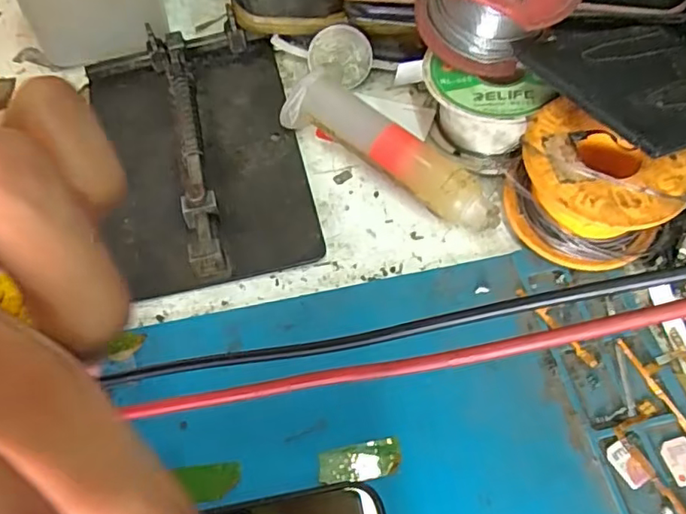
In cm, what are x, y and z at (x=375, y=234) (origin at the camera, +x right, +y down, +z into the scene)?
(1.2, -0.8, 21.0)

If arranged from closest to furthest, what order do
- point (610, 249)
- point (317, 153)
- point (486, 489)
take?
1. point (486, 489)
2. point (610, 249)
3. point (317, 153)

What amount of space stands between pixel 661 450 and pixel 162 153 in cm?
19.9

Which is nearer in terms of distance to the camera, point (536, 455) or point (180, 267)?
point (536, 455)

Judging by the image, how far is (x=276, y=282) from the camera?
201 millimetres

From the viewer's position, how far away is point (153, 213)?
0.213 metres

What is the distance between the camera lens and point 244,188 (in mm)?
221

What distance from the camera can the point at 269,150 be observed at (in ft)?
0.748

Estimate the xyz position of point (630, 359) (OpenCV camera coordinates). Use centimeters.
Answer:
(9.0, 3.2, 18.1)

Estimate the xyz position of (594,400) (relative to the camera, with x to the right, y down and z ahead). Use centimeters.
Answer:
(7.6, 4.4, 17.6)

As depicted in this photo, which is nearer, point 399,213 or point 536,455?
point 536,455

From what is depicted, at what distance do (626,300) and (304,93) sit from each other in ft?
0.444

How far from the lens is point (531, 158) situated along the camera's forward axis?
18.6 centimetres

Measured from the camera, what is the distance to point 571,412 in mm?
175

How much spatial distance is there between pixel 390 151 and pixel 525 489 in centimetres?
11.8

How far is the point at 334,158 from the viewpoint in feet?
0.749

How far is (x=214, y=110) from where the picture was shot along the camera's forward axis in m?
0.240

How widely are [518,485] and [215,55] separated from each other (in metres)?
0.207

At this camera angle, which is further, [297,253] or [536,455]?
[297,253]

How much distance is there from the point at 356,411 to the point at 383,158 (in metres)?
0.090

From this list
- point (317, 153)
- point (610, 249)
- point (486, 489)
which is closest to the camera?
point (486, 489)

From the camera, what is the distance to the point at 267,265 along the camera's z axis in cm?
20.2

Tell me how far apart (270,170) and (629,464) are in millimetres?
155
